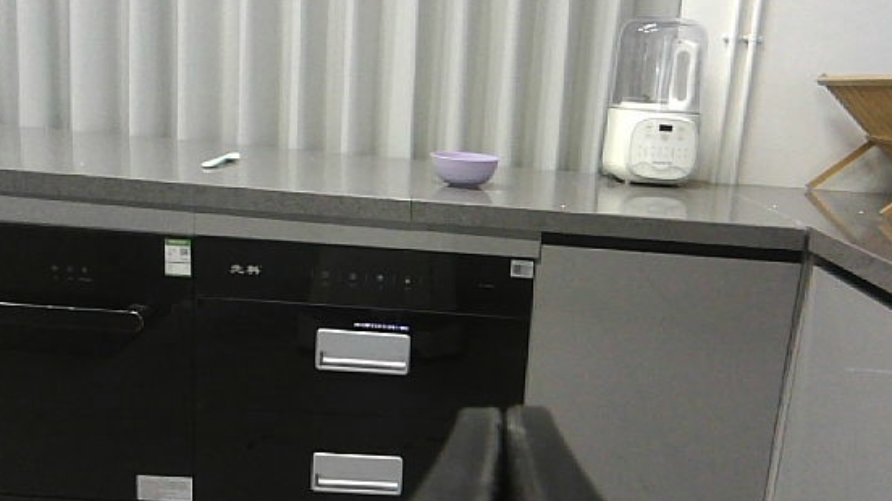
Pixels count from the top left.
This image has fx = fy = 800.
(1) Between the white jug appliance at pixel <660, 55> and the bowl at pixel <462, 168>, which is at greater depth?
Solution: the white jug appliance
(2) How long is the white jug appliance at pixel <660, 55> in m?
Solution: 0.36 m
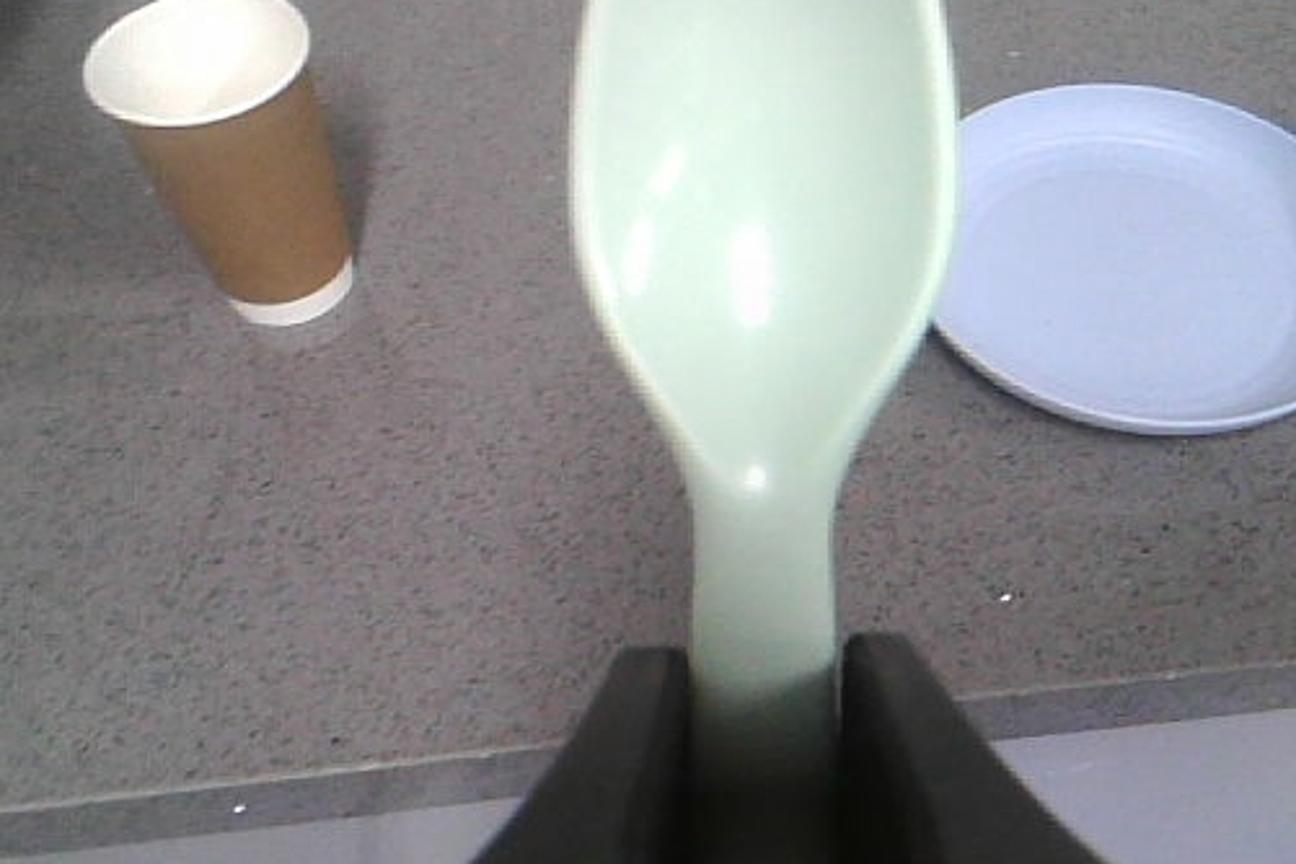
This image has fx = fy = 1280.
(3) Between the paper cup at pixel <203, 78> and the pale mint-green spoon at pixel <766, 112>, which is at greater depth?
Solution: the paper cup
(4) How long is the paper cup at pixel <203, 78> in m?
Solution: 0.15 m
